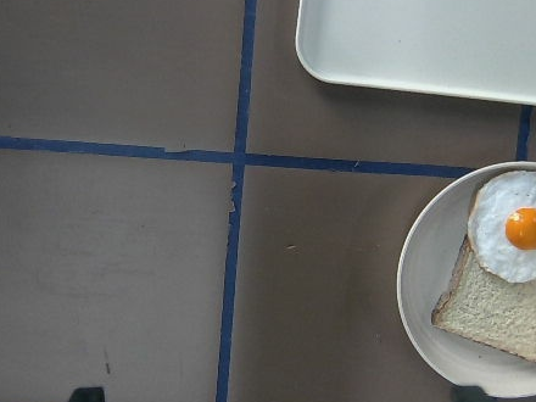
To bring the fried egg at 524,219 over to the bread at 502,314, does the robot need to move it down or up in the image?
down

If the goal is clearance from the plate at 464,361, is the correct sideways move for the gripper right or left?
left

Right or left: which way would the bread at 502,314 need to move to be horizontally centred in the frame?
left

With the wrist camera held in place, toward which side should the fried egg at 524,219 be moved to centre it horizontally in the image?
left

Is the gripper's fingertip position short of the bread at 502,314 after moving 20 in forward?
nope

